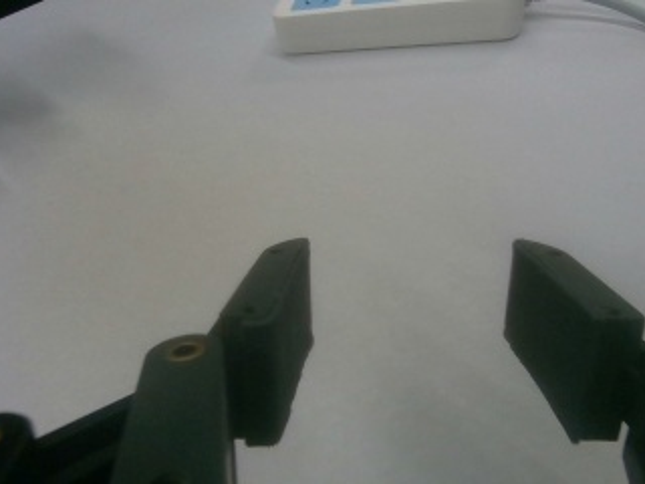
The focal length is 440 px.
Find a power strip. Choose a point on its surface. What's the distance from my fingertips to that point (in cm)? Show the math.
Where the fingertips would meet: at (404, 275), depth ≈ 11.2 cm
Power strip: at (321, 25), depth ≈ 29.1 cm
Ahead = object depth - fingertip depth = 29.1 - 11.2 = 17.9 cm
Right of the fingertips ≈ -4.1 cm
Down from the fingertips ≈ -15.4 cm
Distance = √(ahead² + right² + down²) = √(17.9² + (-4.1)² + (-15.4)²) = 24.0 cm
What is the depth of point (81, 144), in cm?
28.0
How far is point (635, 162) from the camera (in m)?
0.206
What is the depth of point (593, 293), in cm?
7.7
